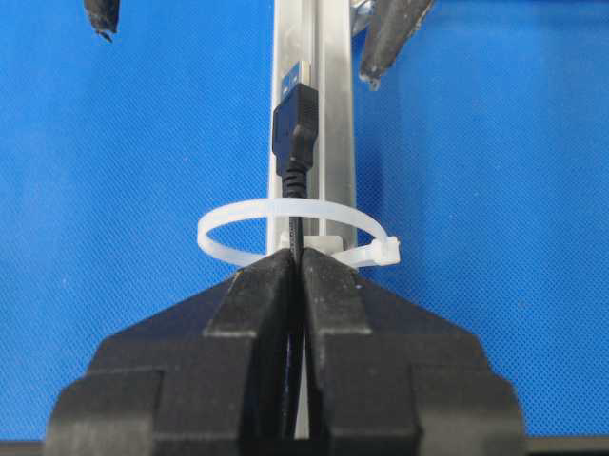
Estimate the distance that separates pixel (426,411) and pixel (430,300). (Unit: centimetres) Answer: 15.8
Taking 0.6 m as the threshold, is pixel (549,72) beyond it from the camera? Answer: nope
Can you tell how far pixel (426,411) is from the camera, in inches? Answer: 2.6
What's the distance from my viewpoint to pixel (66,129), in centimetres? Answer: 25.5
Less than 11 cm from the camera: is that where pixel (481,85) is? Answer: nope
